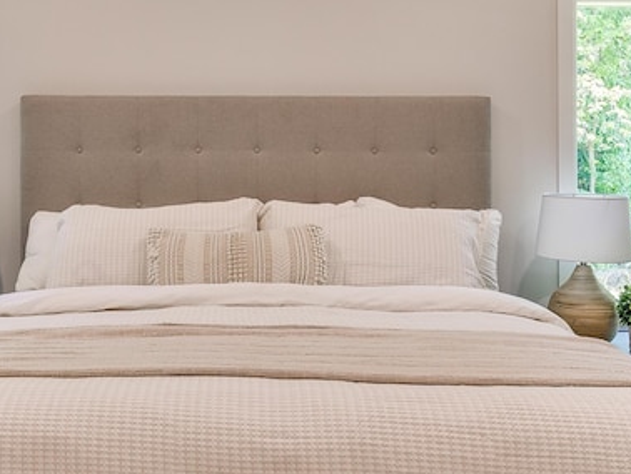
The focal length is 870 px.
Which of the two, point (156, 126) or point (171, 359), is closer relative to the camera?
point (171, 359)

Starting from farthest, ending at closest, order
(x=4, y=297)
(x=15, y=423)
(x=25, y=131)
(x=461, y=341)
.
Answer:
(x=25, y=131) → (x=4, y=297) → (x=461, y=341) → (x=15, y=423)

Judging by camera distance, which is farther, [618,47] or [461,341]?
[618,47]

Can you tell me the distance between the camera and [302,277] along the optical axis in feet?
9.66

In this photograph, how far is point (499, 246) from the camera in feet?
12.2

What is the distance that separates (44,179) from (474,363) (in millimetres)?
2128

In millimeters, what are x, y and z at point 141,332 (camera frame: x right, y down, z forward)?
(-444, 244, 2196)

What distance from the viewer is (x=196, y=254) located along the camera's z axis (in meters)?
2.92

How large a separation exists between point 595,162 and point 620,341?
0.82 m

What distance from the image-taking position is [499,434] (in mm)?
1659

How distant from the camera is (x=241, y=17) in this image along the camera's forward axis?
3.56 metres

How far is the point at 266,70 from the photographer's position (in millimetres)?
3589

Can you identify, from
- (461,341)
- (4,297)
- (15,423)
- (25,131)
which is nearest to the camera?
(15,423)

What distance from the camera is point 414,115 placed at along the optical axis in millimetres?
3558

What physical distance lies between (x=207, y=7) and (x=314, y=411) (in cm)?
232

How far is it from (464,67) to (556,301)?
3.39 ft

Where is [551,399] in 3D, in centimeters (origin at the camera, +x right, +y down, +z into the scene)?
(46, 32, 176)

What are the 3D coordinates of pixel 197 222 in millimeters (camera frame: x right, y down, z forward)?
(-437, -53, 3196)

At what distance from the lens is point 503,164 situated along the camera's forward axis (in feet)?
12.2

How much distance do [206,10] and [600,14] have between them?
1.71m

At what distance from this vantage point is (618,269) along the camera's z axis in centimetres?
390

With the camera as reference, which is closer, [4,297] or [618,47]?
[4,297]

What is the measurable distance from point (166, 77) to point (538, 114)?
1573mm
